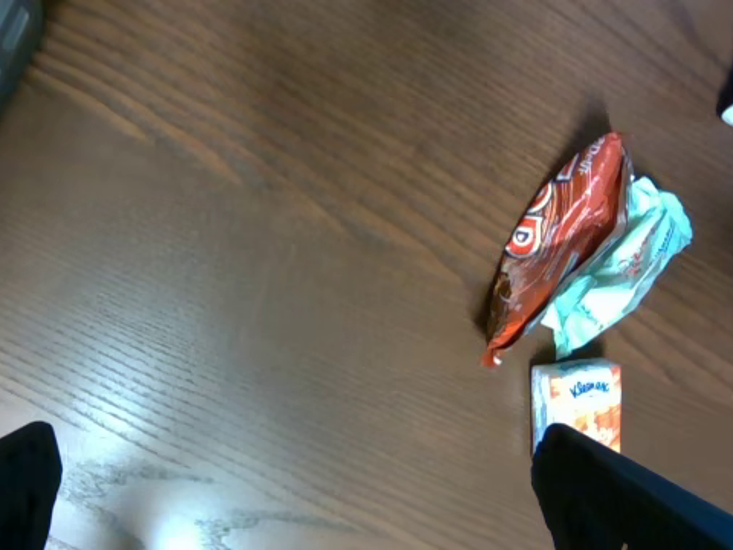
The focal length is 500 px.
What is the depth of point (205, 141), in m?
0.306
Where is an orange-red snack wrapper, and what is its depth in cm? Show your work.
Position in the image: (574, 219)
Opposite edges: (521, 220), (574, 271)
Span in pixels = √((574 − 521)² + (271 − 220)²) = 74 px
Physical span ≈ 4.6 cm
Depth = focal length × physical span / span in pixels = 500 × 4.6 / 74 = 31.1 cm
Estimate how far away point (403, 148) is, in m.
0.321
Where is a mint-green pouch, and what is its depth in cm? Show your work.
Position in the image: (605, 289)
Opposite edges: (560, 356), (673, 194)
Span in pixels = √((673 − 560)² + (356 − 194)²) = 198 px
Physical span ≈ 12.4 cm
Depth = focal length × physical span / span in pixels = 500 × 12.4 / 198 = 31.3 cm
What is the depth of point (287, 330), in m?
0.323
